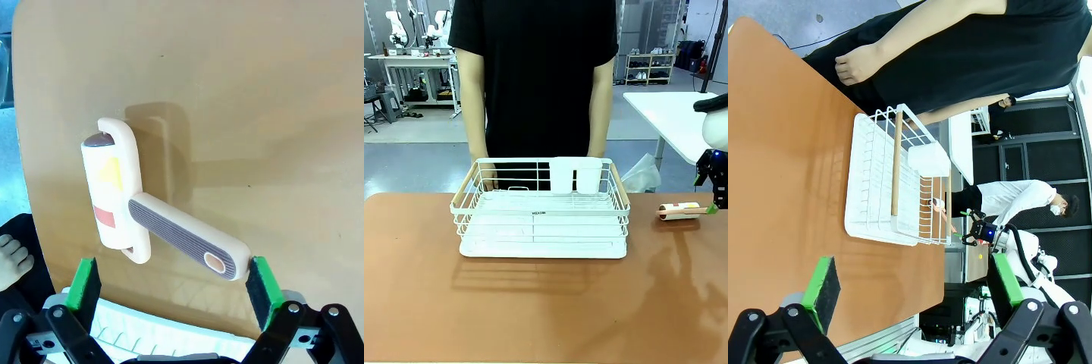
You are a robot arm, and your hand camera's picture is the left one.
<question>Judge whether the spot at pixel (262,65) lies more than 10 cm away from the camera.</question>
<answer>yep</answer>
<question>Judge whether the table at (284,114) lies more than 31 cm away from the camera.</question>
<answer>nope</answer>
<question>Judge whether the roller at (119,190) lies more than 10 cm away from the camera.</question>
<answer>yep</answer>
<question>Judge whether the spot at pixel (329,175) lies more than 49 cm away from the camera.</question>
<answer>nope</answer>
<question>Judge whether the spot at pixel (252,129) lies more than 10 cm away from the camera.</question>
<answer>yep</answer>
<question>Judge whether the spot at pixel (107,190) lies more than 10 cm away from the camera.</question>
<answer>yep</answer>
